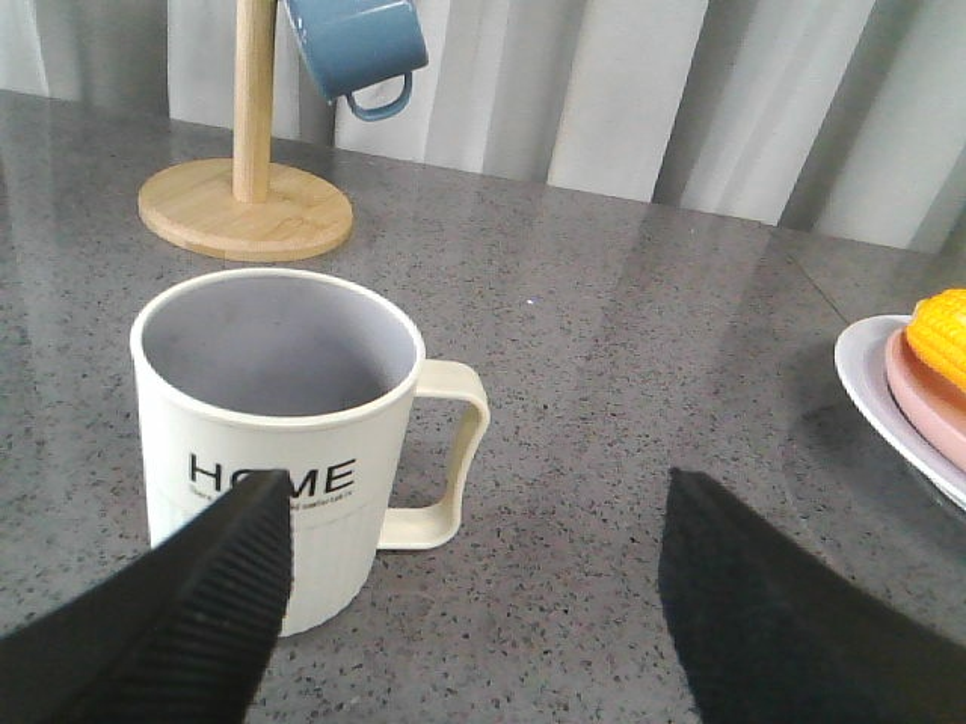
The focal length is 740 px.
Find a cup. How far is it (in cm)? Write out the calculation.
Location: (293, 370)
Edge pixels: (298, 271), (333, 614)
Span in the image = √((333 − 298)² + (614 − 271)²) = 345 px
Actual span ≈ 11.7 cm
Depth = focal length × actual span / span in the image = 740 × 11.7 / 345 = 25.1 cm
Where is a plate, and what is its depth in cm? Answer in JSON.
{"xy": [861, 346], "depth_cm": 42.5}
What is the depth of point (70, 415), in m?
0.311
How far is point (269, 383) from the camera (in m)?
0.272
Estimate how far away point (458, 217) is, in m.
0.551
